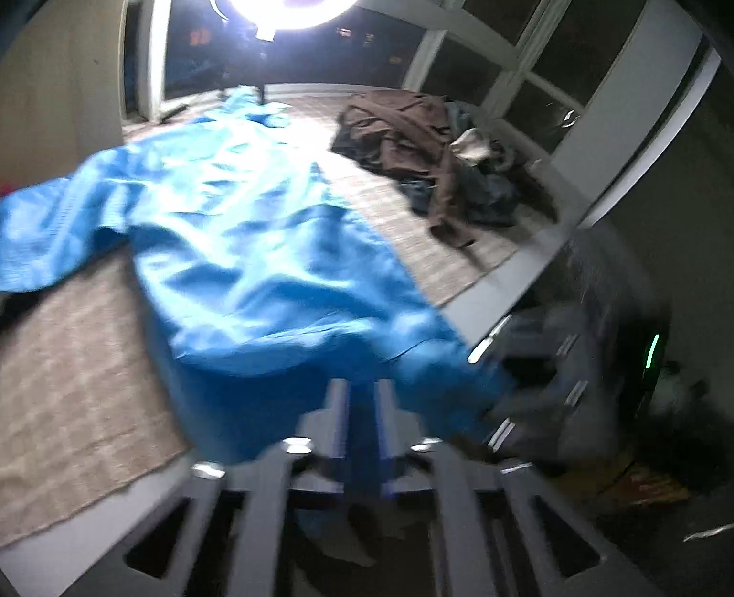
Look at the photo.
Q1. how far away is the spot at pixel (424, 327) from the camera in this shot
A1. Approximately 27.4 cm.

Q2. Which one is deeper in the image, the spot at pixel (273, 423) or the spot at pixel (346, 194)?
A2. The spot at pixel (346, 194).

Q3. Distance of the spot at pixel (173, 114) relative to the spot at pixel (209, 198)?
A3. Approximately 39.8 cm.

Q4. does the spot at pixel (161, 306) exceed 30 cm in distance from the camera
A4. No.

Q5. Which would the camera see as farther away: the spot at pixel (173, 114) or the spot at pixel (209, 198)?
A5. The spot at pixel (173, 114).

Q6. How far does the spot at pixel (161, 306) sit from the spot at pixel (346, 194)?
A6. Approximately 32.0 cm.

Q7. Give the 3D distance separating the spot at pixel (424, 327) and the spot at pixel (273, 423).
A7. Approximately 16.3 cm.

